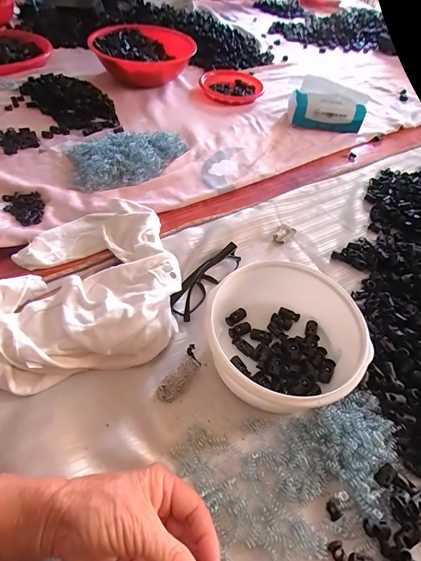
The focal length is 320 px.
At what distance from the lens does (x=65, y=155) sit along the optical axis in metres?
0.655

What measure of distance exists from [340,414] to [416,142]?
2.221ft

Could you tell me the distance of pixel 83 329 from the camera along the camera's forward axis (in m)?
0.341

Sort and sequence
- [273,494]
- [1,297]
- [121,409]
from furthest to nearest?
[1,297], [121,409], [273,494]

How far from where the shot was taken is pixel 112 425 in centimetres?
32.7

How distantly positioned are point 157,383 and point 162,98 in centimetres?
79.1

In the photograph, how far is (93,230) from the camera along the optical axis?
504mm

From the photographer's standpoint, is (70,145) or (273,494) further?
(70,145)

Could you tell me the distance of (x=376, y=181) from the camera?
0.600 m

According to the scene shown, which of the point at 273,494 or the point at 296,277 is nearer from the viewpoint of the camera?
the point at 273,494

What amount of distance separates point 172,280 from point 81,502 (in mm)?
231

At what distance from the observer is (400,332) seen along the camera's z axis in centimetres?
37.9

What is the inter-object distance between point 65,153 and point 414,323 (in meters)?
0.683

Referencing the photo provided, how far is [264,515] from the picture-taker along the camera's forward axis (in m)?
0.284

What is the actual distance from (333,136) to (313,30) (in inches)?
29.52

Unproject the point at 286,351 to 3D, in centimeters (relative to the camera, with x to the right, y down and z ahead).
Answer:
(8.7, 8.1, 36.5)

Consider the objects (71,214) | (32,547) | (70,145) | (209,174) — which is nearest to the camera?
(32,547)

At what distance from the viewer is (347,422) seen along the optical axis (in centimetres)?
32.3

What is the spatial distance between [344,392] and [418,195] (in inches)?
16.58

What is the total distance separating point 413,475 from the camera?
313 millimetres

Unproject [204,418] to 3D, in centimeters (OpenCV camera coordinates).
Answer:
(-0.6, 14.5, 33.7)

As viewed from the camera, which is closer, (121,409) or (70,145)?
(121,409)

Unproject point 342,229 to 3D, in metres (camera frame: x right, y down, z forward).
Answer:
(0.216, -0.084, 0.525)
